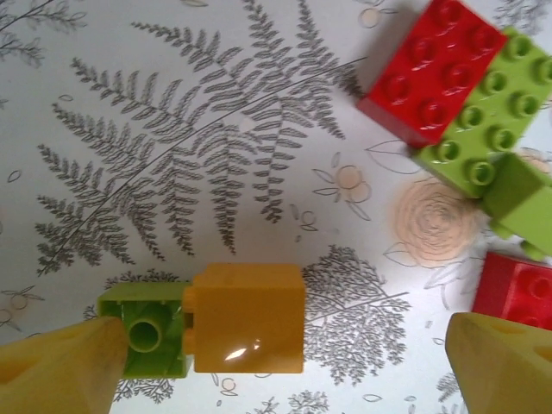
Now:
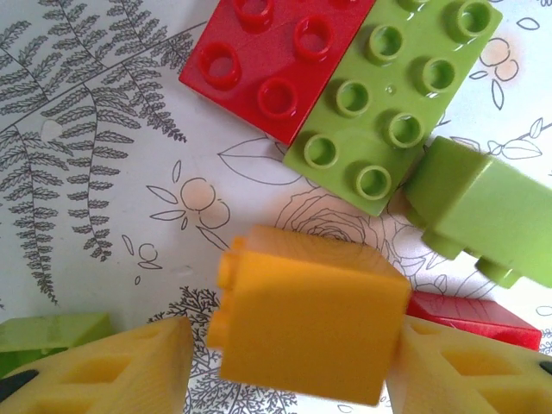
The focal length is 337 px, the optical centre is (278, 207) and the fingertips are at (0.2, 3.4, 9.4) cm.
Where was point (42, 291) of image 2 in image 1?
[225, 244]
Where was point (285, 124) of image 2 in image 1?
[433, 130]
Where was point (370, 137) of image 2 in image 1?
[479, 143]
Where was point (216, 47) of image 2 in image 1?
[395, 77]
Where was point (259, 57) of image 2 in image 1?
[420, 85]
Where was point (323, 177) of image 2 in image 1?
[446, 168]
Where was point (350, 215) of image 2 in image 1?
[453, 198]
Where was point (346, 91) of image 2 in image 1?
[469, 112]
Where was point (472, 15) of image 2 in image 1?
[549, 69]
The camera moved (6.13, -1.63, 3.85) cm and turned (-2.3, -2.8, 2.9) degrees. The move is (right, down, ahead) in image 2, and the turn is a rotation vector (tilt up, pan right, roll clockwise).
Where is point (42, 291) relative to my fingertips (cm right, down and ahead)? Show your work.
Match in image 1: (225, 244)
Lens distortion: small
Corrected for the turn = (225, 244) rotated by (2.3, 2.8, -2.9) degrees = (243, 232)
Disparity in x = 243 - 42 = 201 px
Pixels from centre = 243 - 278 = -35 px
Depth = (focal length * move right - pixels from centre * move ahead) / disparity = (337 * 6.13 - (-35) * 3.85) / 201 = (2065.81 - (-134.75)) / 201 = 2200.56 / 201 = 10.9 cm
Right of the camera = (x - centre x) * depth / focal length = (42 - 278) * 10.9 / 337 = -7.6 cm
Down from the camera = (y - centre y) * depth / focal length = (291 - 207) * 10.9 / 337 = 2.7 cm
Offset = (right, down, depth) - fingertips = (-7.6, 2.7, 10.9) - (0.2, 3.4, 9.4) = (-7.8, -0.7, 1.5) cm
Between the fingers? no
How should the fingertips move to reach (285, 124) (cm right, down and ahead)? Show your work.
Match in image 1: (433, 130)
Lens distortion: small
Corrected for the turn = (433, 130) rotated by (2.3, 2.8, -2.9) degrees = (451, 105)
Disparity in x = 451 - 285 = 166 px
Pixels from centre = 451 - 278 = 173 px
Depth = (focal length * move right - pixels from centre * move ahead) / disparity = (337 * 6.13 - 173 * 3.85) / 166 = (2065.81 - 666.05) / 166 = 1399.76 / 166 = 8.4 cm
Right of the camera = (x - centre x) * depth / focal length = (285 - 278) * 8.4 / 337 = 0.2 cm
Down from the camera = (y - centre y) * depth / focal length = (124 - 207) * 8.4 / 337 = -2.1 cm
Offset = (right, down, depth) - fingertips = (0.2, -2.1, 8.4) - (0.2, 3.4, 9.4) = (0.0, -5.5, -1.0) cm
Between the fingers? no
